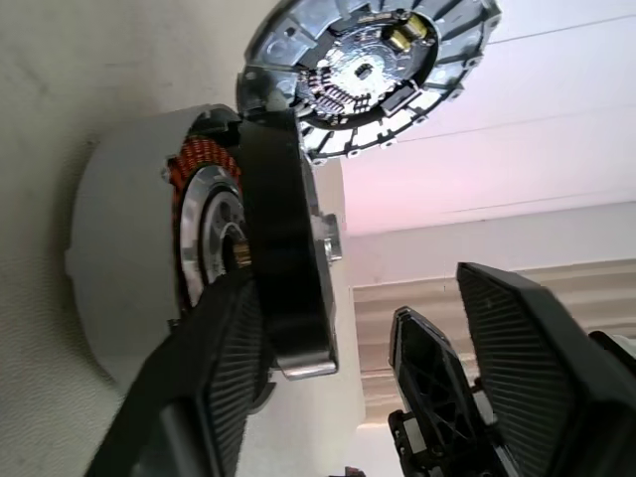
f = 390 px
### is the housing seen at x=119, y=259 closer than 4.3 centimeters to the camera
no

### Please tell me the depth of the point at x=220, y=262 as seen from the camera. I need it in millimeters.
118 millimeters

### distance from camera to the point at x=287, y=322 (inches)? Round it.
4 inches

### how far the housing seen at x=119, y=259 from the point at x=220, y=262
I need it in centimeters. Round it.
3 centimeters

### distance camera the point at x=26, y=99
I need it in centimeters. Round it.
9 centimeters

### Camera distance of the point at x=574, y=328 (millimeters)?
67 millimeters

